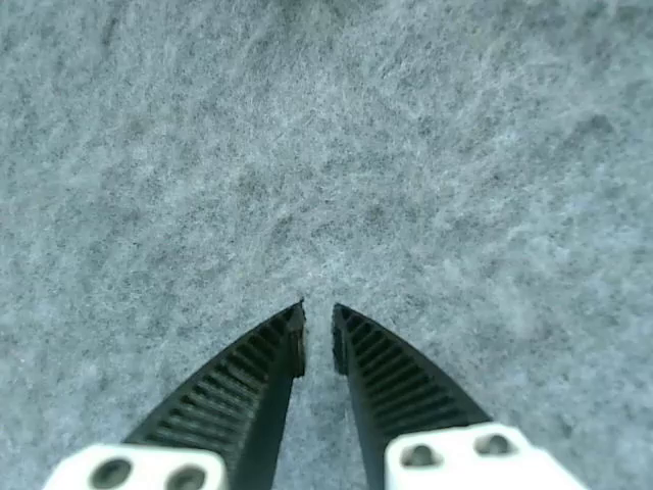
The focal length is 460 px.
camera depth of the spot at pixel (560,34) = 12.2 cm
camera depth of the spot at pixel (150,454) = 7.3 cm
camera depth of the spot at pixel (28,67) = 17.3 cm
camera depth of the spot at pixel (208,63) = 15.1 cm
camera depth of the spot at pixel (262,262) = 14.3 cm
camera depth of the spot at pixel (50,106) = 16.8 cm
